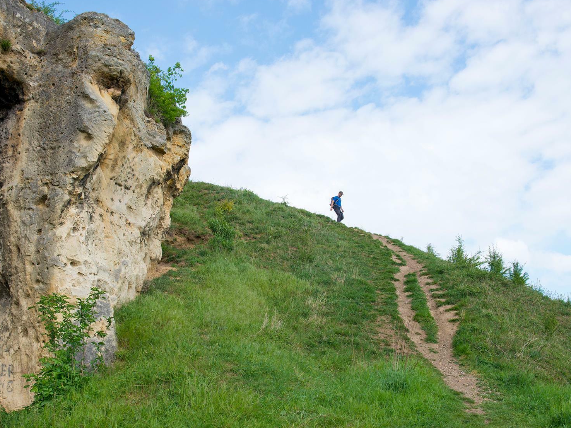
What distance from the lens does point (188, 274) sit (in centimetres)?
1337

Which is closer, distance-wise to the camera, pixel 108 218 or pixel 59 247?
pixel 59 247

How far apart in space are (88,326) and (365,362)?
5.63m

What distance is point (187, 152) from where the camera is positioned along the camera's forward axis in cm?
1423

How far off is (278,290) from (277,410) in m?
6.70

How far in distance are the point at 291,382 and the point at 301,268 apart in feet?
26.5

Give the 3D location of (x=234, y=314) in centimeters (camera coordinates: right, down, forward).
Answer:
(-115, 226, 1099)

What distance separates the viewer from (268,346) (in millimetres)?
9826

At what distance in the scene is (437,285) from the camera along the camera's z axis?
16829 mm

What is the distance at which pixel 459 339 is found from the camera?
41.0 ft

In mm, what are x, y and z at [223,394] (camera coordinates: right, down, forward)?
(-946, 2716, 7354)

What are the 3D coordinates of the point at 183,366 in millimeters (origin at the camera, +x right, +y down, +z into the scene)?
(-1678, 2504, 7980)

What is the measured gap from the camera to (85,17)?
9.21 meters

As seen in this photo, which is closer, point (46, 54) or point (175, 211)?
point (46, 54)

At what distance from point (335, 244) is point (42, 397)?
1483 cm

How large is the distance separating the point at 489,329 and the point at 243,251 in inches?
306

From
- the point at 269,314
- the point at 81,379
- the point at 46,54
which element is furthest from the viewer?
the point at 269,314

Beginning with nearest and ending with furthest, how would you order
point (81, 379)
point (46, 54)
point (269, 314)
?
point (81, 379) → point (46, 54) → point (269, 314)

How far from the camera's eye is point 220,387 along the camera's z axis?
7.61 m

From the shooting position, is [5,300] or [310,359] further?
[310,359]

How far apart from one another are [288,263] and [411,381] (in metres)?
8.38

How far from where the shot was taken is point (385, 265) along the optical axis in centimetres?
1966

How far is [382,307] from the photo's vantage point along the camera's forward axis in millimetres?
14477
